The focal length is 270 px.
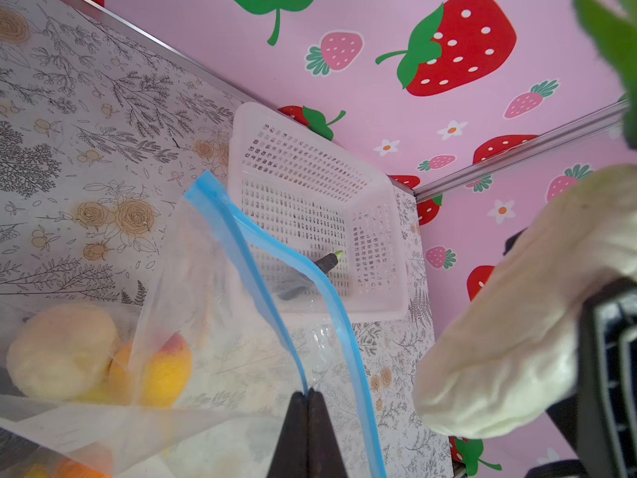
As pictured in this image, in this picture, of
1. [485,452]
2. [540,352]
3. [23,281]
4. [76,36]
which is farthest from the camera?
[485,452]

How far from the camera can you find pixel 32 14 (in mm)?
305

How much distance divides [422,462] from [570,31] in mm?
801

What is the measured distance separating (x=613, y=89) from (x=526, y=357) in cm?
76.6

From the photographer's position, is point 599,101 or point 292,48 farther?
point 599,101

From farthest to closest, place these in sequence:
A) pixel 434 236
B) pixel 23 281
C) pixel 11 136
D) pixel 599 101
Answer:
pixel 434 236 → pixel 599 101 → pixel 11 136 → pixel 23 281

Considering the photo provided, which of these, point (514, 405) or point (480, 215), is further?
point (480, 215)

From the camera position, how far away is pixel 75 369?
0.193 m

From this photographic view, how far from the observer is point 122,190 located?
32.3 cm

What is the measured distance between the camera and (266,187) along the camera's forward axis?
0.470 meters

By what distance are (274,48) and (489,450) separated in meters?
0.954

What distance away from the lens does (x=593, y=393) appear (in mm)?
99

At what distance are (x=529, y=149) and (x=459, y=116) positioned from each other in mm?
237

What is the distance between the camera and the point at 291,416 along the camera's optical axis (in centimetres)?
7.8

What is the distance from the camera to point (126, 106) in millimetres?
350

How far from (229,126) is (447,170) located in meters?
0.647

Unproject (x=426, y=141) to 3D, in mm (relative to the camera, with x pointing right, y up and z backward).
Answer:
(265, 224, -695)

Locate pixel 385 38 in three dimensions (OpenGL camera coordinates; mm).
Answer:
(106, 299, -454)

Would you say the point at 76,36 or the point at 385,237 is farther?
the point at 385,237

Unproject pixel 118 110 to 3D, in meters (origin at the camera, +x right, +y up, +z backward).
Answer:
(-0.254, 0.152, -0.342)

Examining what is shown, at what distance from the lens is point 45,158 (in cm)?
28.1

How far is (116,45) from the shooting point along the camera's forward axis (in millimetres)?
360
